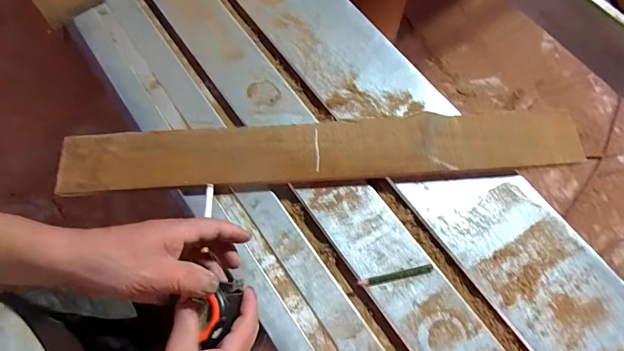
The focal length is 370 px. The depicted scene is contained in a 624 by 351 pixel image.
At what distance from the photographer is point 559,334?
1.372 ft

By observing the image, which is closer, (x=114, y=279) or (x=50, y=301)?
(x=114, y=279)

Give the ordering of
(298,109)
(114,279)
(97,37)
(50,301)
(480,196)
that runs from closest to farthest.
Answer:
1. (114,279)
2. (50,301)
3. (480,196)
4. (298,109)
5. (97,37)

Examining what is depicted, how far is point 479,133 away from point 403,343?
11.05 inches

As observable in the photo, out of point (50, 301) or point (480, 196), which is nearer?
point (50, 301)

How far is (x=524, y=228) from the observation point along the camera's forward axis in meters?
0.463

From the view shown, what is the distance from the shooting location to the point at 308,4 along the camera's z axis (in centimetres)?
62.6

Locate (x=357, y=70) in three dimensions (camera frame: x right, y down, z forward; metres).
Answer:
(0.067, -0.154, 0.550)

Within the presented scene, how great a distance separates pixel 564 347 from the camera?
0.412 m

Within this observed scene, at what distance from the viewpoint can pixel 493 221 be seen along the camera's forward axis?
0.468 m

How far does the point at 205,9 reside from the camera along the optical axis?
0.603m

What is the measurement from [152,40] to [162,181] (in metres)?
0.252

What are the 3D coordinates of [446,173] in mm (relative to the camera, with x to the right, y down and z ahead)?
(173, -2, 479)

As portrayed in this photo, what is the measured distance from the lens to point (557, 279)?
439 millimetres

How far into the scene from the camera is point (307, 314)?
0.437m

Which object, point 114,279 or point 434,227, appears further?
point 434,227

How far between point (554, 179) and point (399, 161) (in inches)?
47.16

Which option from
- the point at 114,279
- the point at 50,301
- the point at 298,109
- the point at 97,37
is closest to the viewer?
the point at 114,279

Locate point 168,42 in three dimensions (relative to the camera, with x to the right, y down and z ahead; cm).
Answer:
(-22.4, -20.9, 58.9)

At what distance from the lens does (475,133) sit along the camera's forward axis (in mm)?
490

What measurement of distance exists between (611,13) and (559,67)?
49.47 inches

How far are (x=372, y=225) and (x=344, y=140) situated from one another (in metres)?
0.116

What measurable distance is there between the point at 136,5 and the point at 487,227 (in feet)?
2.004
